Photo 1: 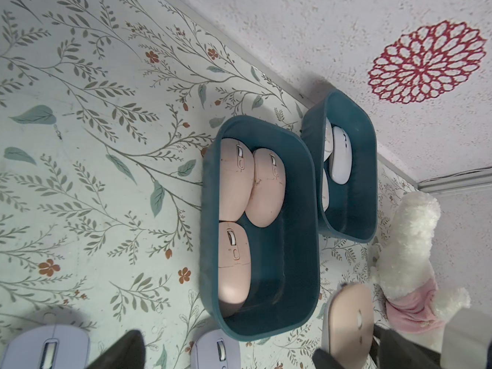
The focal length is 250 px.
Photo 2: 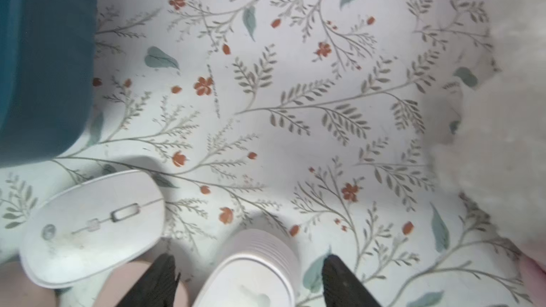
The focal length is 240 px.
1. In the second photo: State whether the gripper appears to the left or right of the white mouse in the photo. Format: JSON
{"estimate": "right"}
